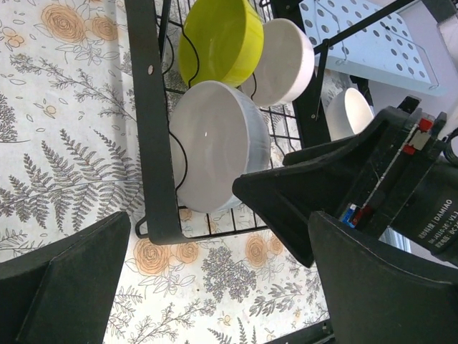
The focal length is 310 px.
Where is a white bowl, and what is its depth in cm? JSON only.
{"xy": [216, 123], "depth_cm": 28.8}
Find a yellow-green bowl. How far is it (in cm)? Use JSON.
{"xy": [222, 24], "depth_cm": 34.3}
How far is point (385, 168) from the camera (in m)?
0.155
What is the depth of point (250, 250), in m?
0.386
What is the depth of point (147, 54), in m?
0.279
